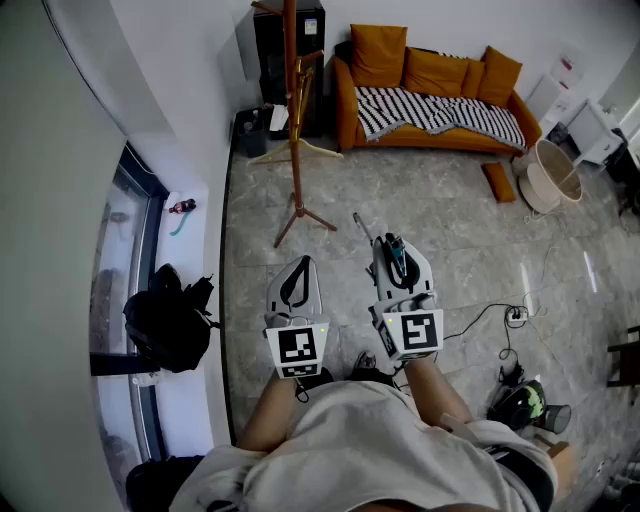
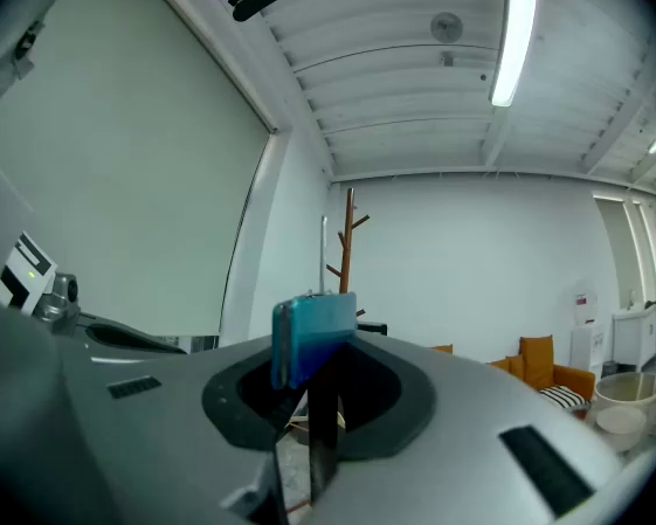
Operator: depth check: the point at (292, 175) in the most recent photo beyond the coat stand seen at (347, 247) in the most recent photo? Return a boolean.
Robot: true
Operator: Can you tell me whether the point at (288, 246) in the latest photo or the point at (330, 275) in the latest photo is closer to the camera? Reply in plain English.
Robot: The point at (288, 246) in the latest photo is closest.
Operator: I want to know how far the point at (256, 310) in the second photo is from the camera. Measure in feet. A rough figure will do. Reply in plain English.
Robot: Close to 3 feet.
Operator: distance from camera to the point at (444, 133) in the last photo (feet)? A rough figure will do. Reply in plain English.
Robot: Maybe 5 feet.
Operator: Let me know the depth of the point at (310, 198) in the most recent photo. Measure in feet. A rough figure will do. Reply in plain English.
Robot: Looks like 6 feet.
